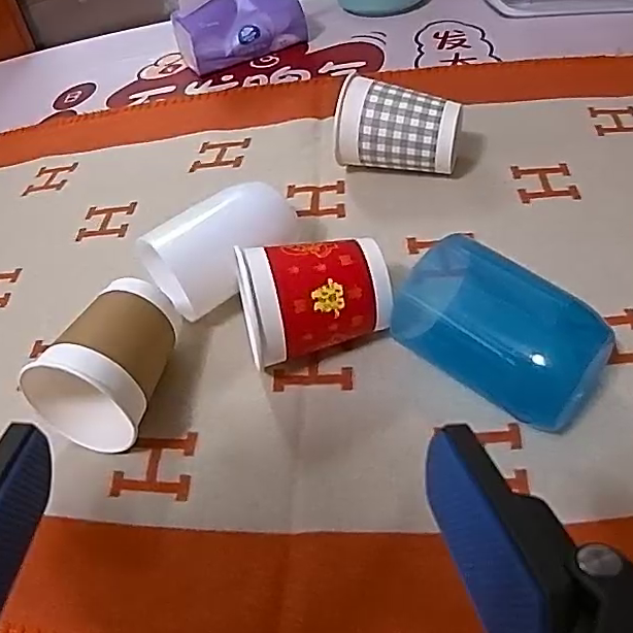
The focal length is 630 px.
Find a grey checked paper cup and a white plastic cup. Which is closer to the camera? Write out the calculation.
Grey checked paper cup: at (398, 140), depth ≈ 42.6 cm
White plastic cup: at (215, 246), depth ≈ 37.8 cm
Compare the depths: 37.8 < 42.6
Answer: white plastic cup
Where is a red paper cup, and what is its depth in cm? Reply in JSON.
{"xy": [319, 303], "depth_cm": 32.1}
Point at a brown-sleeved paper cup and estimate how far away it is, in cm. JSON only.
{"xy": [99, 370], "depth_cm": 31.0}
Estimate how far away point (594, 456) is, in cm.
26.5
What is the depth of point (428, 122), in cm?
41.7
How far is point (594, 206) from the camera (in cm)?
38.5
